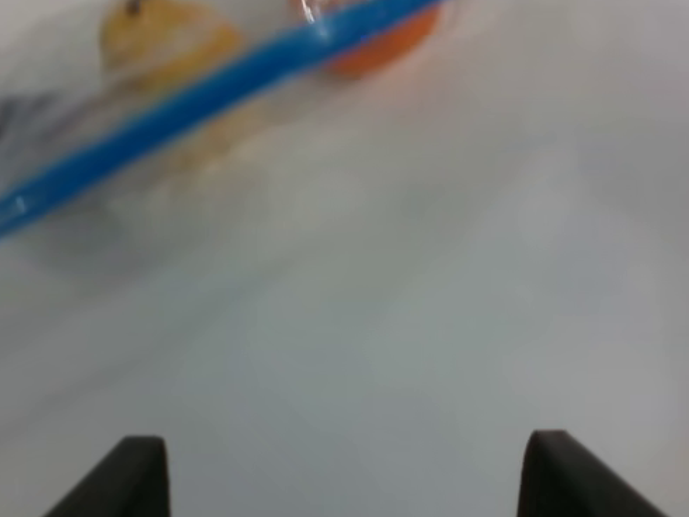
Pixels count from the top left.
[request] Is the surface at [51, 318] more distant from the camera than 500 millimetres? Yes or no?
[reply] No.
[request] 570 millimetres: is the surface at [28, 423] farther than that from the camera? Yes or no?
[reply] No.
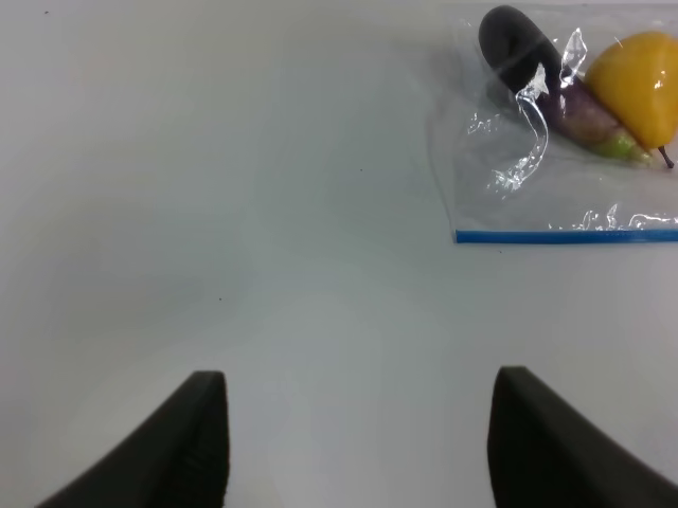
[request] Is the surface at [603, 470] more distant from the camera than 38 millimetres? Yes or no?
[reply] Yes.
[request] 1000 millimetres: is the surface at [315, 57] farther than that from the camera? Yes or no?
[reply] No.
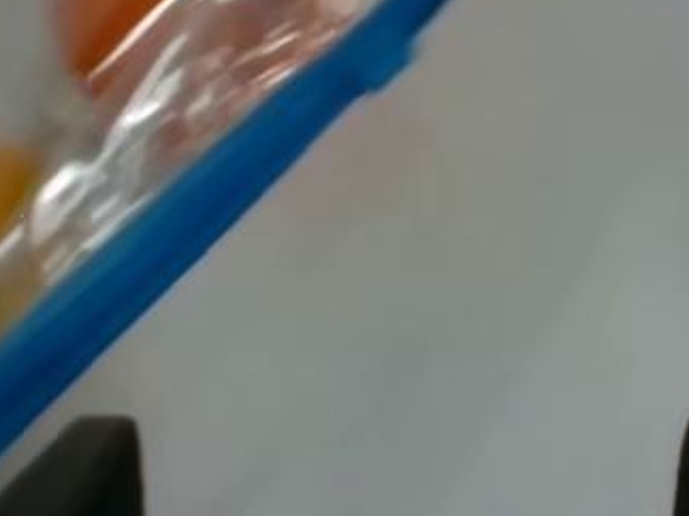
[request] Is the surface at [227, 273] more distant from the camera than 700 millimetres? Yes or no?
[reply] No.
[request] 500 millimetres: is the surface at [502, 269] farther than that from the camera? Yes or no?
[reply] No.
